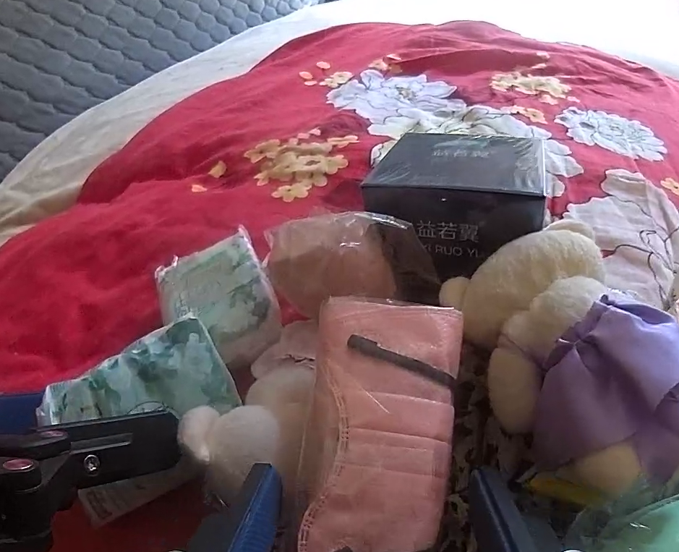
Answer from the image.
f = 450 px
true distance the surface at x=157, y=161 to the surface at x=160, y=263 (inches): 6.0
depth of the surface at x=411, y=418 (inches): 4.4
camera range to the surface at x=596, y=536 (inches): 3.4
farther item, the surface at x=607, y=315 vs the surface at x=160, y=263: surface at x=160, y=263
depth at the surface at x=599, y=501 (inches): 3.4
